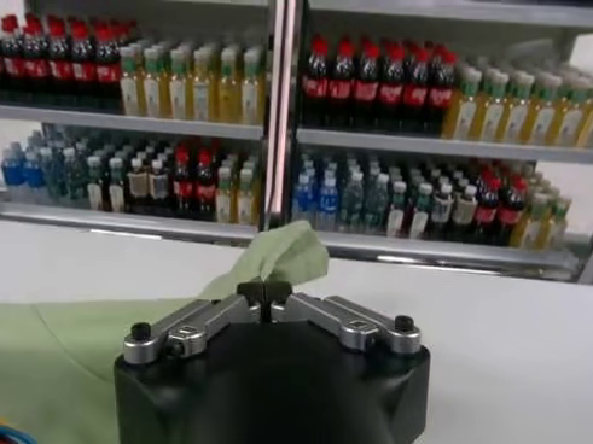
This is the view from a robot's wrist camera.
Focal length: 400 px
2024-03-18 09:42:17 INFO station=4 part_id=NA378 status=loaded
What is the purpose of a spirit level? A spirit level is used to check whether a surface is perfectly horizontal or vertical.
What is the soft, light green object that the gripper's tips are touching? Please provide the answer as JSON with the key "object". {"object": "cloth"}
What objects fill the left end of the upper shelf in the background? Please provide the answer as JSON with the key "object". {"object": "dark bottles with red caps and red labels"}
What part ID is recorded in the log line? The part ID is NA378.
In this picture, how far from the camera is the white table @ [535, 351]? 0.339 m, roughly.
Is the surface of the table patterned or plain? The surface of the table is plain white, without any visible pattern.
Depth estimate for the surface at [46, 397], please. Its depth is about 0.251 m.
